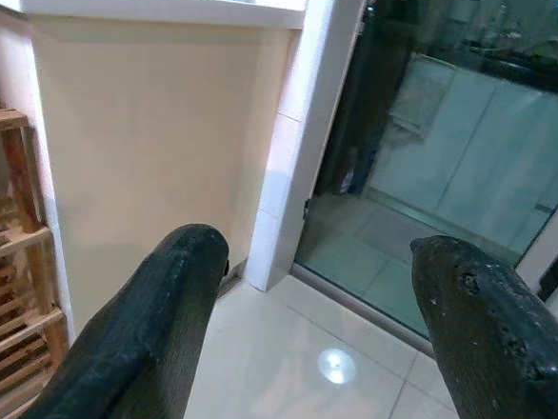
Q: What distance is point x=348, y=335 from the camera at? Measure in cm. Roughly is fine.
A: 111 cm
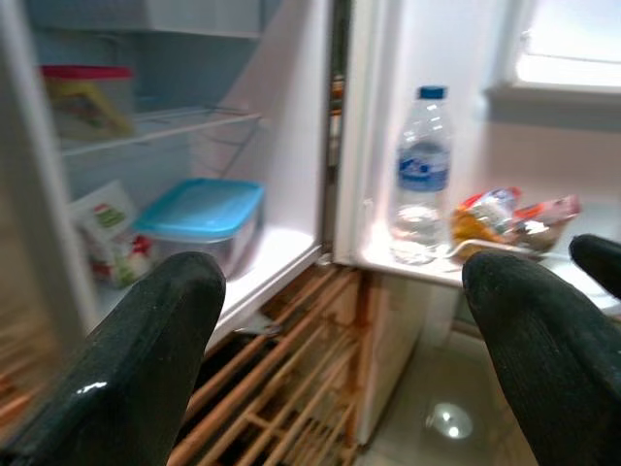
Q: What distance is point x=355, y=363 from the camera at? Measure in cm. Roughly is fine.
A: 85 cm
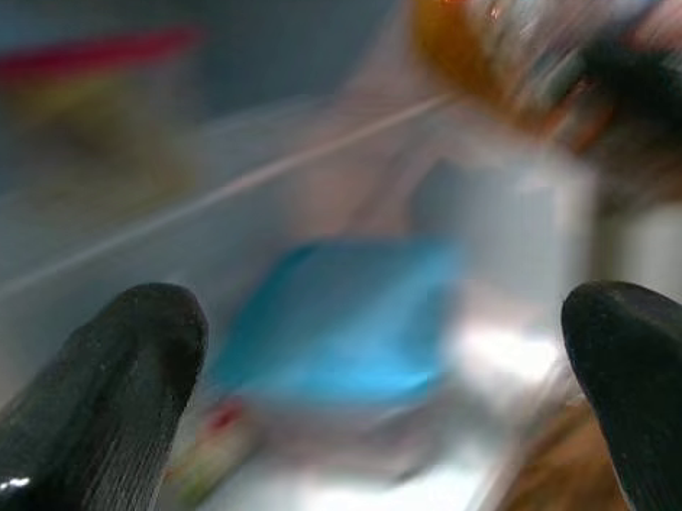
Q: What distance is point x=372, y=80 from the camera at? Measure in cm. Roughly is fine.
A: 44 cm
